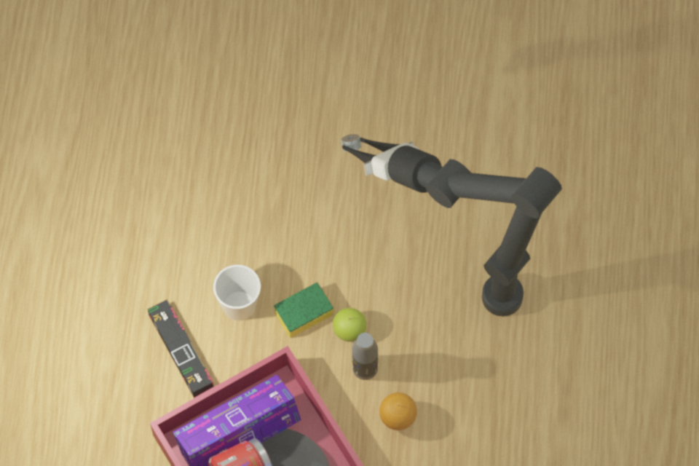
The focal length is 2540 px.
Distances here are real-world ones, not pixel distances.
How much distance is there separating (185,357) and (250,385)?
0.14 m

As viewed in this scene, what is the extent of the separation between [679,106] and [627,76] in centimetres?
12.3

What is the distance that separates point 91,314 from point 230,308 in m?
0.29

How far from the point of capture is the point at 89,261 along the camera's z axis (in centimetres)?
497.2

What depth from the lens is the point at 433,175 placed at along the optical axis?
4.60 meters

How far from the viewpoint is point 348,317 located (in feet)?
15.94

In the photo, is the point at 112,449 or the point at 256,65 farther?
the point at 256,65

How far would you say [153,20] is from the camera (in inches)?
203.83

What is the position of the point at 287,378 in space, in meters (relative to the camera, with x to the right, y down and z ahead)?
(-0.119, 0.278, 4.871)

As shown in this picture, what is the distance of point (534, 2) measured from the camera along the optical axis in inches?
204.20

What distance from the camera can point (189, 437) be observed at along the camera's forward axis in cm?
473.3

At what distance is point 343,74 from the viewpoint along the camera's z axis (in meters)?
5.13

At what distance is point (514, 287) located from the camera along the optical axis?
4.85 meters

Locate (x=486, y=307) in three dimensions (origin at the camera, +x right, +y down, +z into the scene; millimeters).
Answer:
(264, 144, 4918)

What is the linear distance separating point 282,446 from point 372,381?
217 mm
